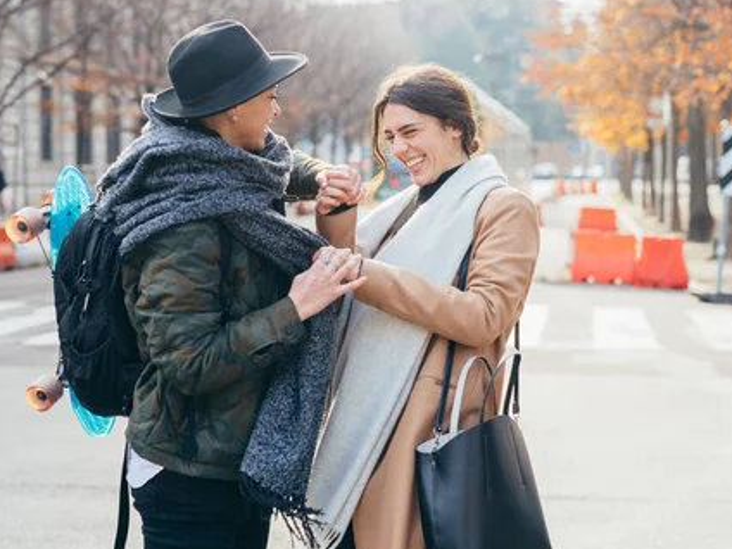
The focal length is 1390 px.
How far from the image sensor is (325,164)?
3.40 metres

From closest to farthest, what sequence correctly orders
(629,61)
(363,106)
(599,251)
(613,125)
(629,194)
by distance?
1. (599,251)
2. (629,61)
3. (613,125)
4. (629,194)
5. (363,106)

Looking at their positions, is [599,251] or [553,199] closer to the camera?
[599,251]

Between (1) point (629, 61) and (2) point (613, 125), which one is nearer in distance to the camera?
(1) point (629, 61)

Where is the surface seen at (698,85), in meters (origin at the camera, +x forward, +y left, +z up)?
(22.72, -5.40, 3.07)

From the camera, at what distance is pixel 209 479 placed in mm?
2973

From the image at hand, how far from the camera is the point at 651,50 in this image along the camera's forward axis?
26.8m

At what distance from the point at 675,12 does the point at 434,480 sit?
23.5m

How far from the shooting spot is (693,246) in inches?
1047

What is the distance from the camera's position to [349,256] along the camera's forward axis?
2.99m

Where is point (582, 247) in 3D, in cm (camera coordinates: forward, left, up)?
(1970, -306, 38)

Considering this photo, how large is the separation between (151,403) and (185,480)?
0.62ft

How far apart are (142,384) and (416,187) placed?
2.92 feet

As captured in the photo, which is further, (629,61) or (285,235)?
(629,61)

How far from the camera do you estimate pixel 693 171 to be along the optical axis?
27.4 meters

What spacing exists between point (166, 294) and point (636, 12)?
26713mm

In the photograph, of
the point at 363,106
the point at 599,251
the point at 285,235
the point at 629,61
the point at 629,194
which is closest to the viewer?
the point at 285,235

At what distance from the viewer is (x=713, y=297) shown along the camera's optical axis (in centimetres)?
1691

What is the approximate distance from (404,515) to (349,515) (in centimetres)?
14

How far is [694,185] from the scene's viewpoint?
1074 inches

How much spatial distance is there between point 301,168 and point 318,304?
22.3 inches

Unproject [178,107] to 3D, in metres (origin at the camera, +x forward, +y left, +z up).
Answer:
(2.97, 0.40, 0.36)

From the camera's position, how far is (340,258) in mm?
2947
